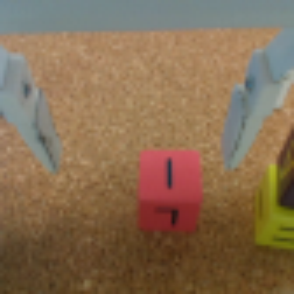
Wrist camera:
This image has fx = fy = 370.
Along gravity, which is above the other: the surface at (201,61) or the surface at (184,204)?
The surface at (184,204) is higher.
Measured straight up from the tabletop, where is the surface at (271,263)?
It's 0 millimeters up.
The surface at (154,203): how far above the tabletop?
It's 33 millimeters up.
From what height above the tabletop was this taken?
The camera is at 205 millimeters.
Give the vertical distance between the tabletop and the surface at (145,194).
Its height is 35 millimeters.
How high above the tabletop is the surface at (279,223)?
Its height is 32 millimeters.
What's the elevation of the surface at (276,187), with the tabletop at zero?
It's 36 millimeters up.
